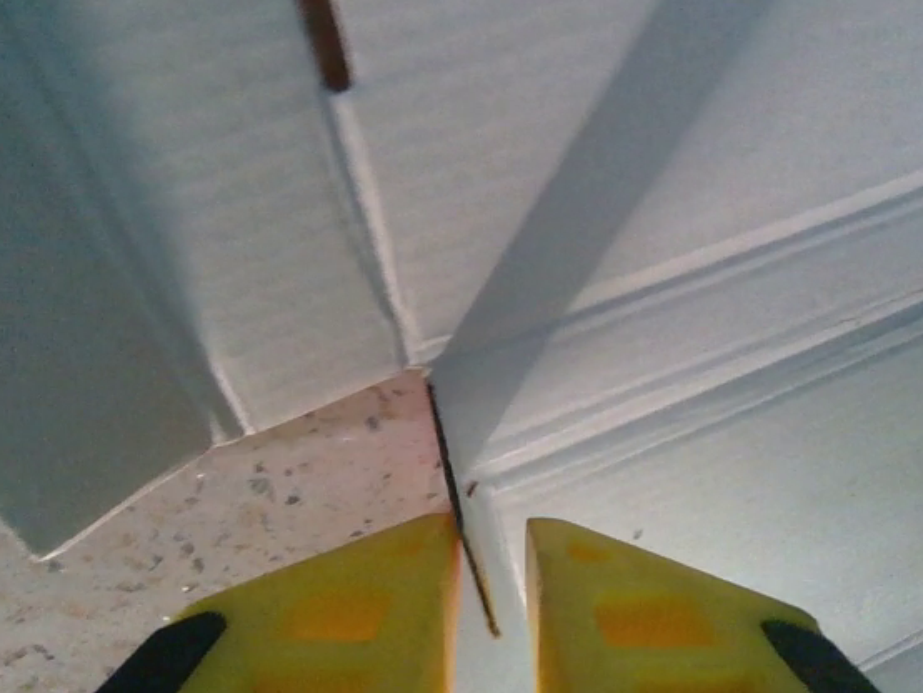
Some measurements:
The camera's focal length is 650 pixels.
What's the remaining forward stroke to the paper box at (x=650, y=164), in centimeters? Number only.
3.6
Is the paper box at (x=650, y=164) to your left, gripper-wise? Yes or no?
no
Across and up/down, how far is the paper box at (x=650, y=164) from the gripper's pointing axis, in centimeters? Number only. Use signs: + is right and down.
[2.5, -4.7]
